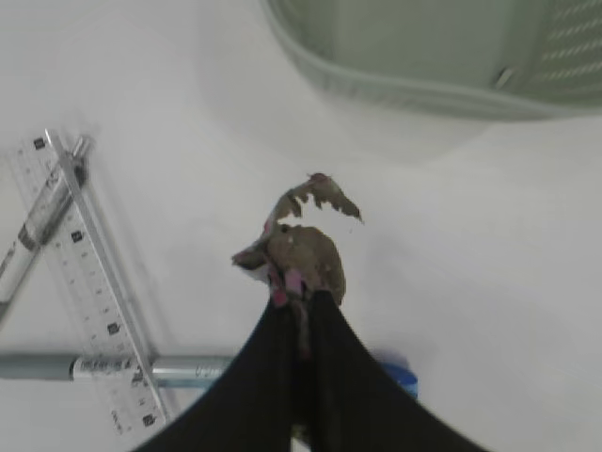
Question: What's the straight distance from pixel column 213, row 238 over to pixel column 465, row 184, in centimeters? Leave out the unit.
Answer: 13.8

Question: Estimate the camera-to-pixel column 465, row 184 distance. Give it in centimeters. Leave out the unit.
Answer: 24.6

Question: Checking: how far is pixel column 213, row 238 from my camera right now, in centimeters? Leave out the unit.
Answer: 24.9

